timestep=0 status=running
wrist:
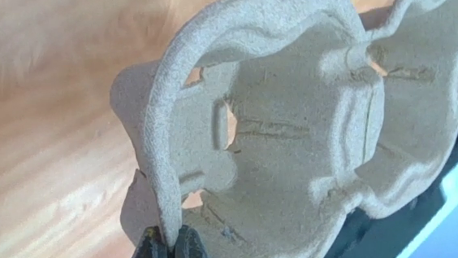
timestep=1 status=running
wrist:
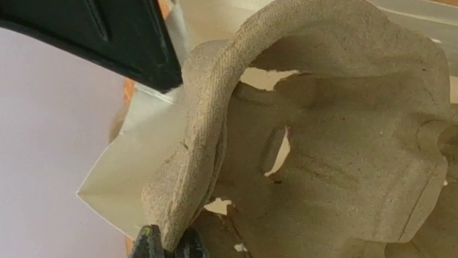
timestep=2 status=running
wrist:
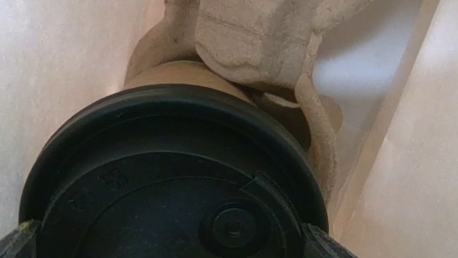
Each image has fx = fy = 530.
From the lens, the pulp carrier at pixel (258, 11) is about 17 centimeters away.
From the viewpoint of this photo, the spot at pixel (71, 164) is 13 centimeters away.
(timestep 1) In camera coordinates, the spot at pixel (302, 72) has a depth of 16 centimeters.
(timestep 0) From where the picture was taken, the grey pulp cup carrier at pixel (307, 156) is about 18 centimeters away.
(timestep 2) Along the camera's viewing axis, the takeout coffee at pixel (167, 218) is 13 centimeters out.
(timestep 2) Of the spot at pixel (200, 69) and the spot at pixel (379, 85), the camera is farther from the spot at pixel (379, 85).
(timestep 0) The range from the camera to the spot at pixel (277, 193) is 18 centimeters.
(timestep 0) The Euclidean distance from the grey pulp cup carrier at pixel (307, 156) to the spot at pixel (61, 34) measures 20 centimeters.
